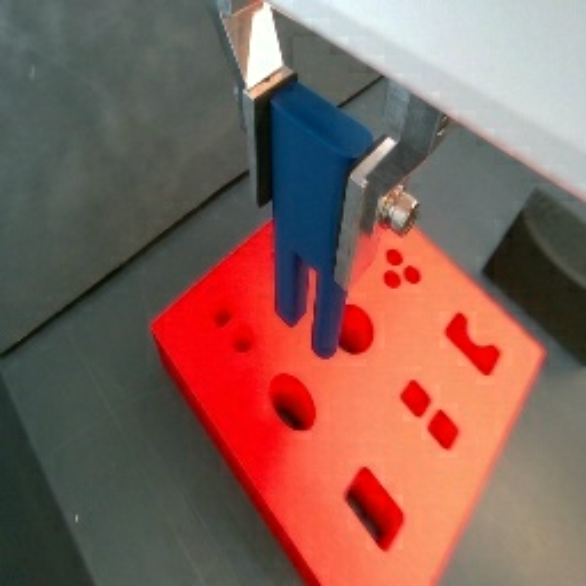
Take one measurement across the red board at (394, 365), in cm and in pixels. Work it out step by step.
True size ≈ 23.4 cm
Edges: (248, 488), (482, 293)
Apparent size = √((482 − 248)² + (488 − 293)²) = 305 px
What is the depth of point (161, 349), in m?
0.277
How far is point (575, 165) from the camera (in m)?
0.059
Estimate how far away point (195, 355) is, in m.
0.267
